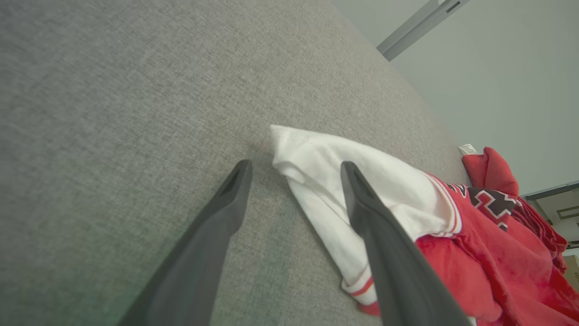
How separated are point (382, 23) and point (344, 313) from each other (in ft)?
2.31

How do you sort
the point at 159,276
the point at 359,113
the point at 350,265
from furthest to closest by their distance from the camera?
the point at 359,113 > the point at 350,265 > the point at 159,276

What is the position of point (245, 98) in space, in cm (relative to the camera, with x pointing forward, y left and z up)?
(13.2, 2.6, 3.5)

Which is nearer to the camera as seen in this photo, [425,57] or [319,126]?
[319,126]

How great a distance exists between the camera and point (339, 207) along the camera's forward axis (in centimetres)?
12.9

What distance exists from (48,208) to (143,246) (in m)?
0.03

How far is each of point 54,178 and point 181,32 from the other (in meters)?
0.10

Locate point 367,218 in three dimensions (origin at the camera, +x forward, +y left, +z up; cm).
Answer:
(7.6, -2.7, -2.2)

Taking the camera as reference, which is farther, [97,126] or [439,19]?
[439,19]

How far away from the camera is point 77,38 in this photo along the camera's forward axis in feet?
0.30

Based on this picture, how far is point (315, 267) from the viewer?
0.12 m

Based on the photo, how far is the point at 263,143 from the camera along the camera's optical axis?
0.13m

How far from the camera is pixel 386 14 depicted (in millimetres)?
586

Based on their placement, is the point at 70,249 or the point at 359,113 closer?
the point at 70,249

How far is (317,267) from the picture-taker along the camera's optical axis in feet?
0.40

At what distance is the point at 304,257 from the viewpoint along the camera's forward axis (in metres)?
0.12

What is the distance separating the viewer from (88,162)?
0.08 m

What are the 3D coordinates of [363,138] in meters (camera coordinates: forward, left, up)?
(0.188, -0.064, 0.015)

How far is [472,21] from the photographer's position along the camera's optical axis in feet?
1.83

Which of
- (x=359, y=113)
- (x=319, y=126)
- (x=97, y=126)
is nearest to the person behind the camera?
(x=97, y=126)

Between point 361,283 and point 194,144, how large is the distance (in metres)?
0.12

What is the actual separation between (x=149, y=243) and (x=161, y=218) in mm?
10

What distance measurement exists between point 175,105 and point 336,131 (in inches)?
4.41
